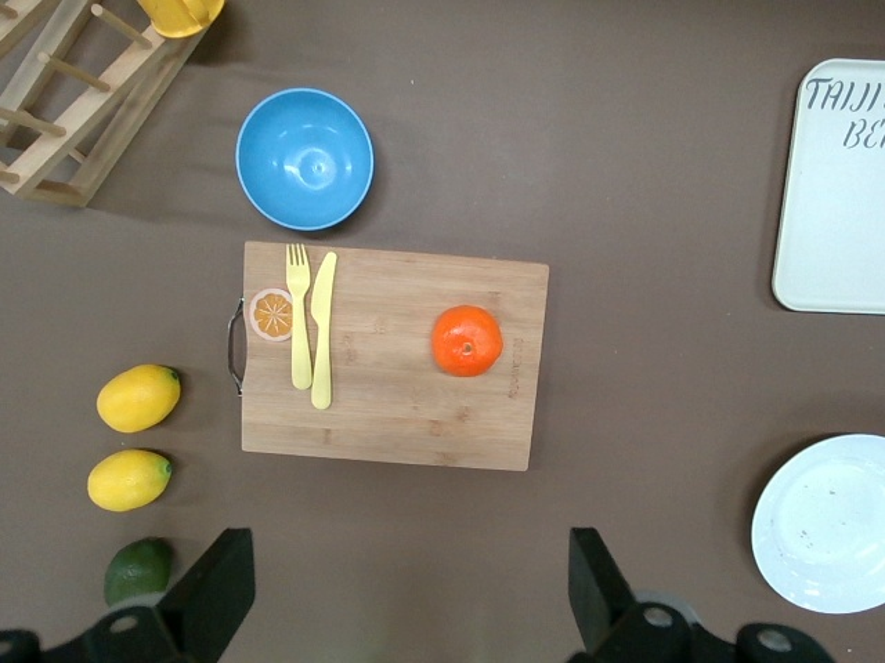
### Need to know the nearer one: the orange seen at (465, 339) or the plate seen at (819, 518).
The orange

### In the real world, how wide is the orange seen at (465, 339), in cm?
7.2 cm

